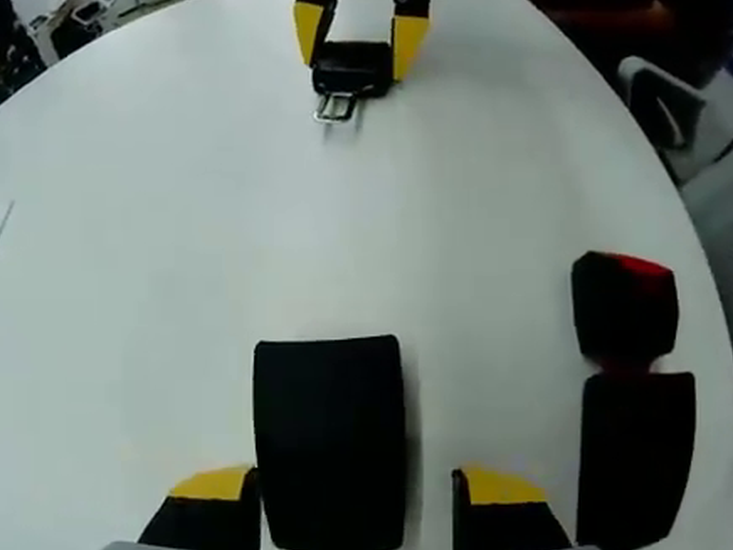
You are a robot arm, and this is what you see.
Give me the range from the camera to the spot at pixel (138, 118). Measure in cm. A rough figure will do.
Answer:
~23 cm
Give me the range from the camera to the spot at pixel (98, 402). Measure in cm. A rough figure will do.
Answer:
~14 cm
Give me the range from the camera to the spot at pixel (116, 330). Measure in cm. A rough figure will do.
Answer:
~15 cm
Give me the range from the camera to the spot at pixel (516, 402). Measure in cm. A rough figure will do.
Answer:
~13 cm
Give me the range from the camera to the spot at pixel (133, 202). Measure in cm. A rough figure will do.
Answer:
~19 cm
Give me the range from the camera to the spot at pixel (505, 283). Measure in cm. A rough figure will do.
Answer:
~16 cm
